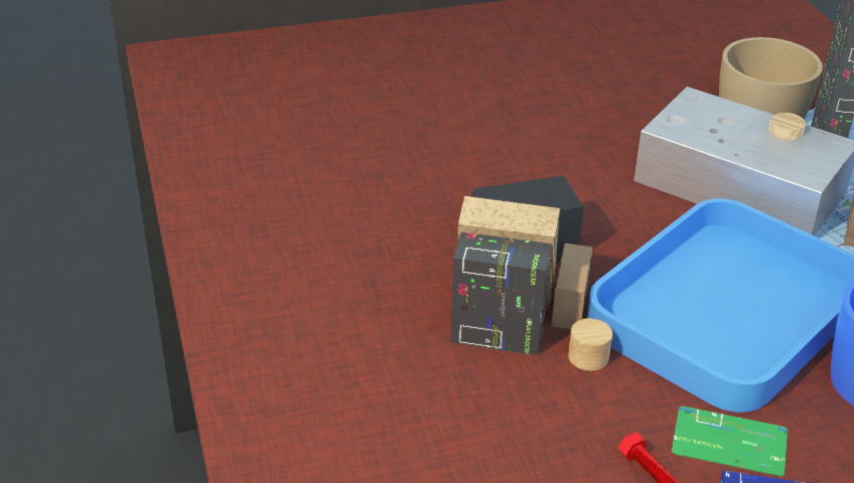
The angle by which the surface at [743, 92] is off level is 87 degrees.
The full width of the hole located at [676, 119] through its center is 1.8 cm.
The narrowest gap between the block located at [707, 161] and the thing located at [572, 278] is 17.5 cm.
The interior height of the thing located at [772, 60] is 5.7 cm.
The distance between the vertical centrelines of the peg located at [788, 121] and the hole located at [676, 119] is 10.8 cm.
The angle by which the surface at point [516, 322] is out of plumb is 0 degrees.
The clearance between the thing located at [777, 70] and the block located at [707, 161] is 5.0 cm.
